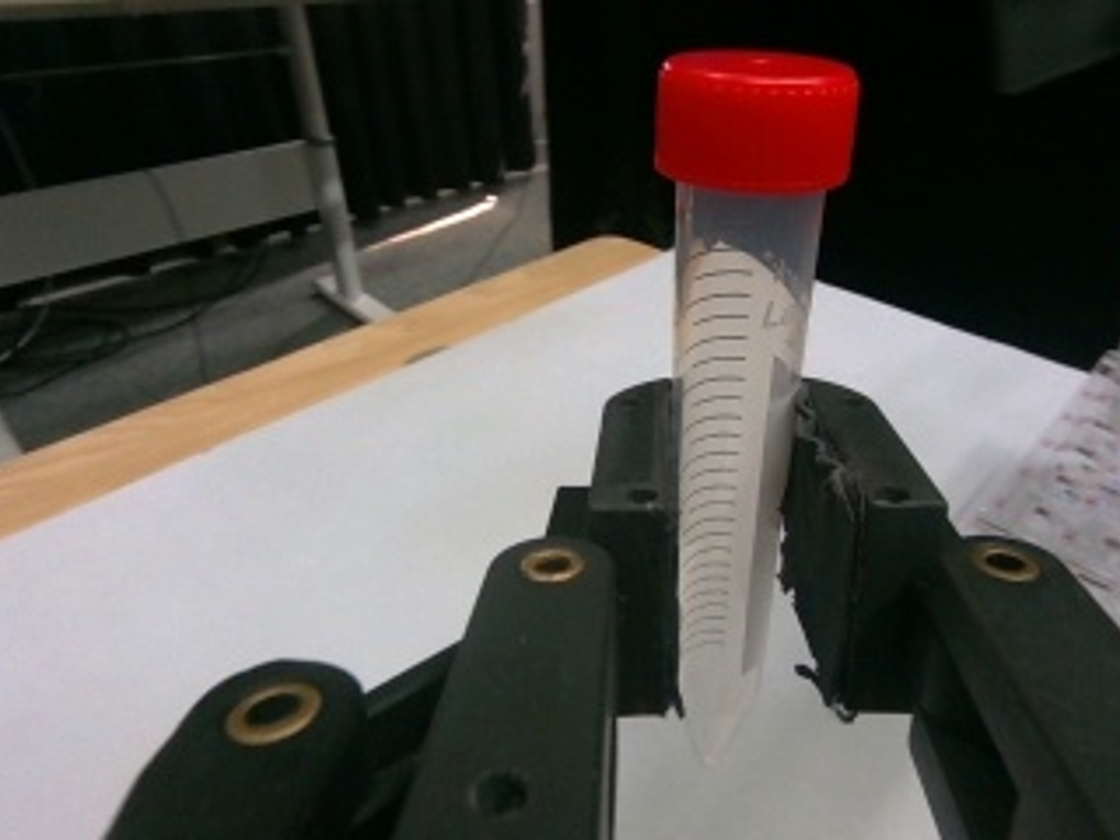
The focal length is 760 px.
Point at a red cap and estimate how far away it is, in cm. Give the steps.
Location: (757, 110)
Opposite edges: (660, 116), (853, 126)
Apparent size = sqrt((853 - 660)^2 + (126 - 116)^2) = 193 px
Real size: about 1.8 cm
Distance from the camera = focal length * real size / apparent size = 760 * 1.8 / 193 = 7.1 cm
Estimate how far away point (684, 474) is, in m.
0.09
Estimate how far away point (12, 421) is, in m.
1.42
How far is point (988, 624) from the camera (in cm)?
6.2
